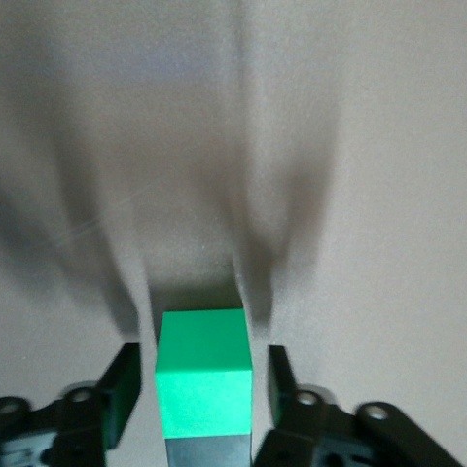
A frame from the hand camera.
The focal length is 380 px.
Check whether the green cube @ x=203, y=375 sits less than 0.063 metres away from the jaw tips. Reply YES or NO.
YES.
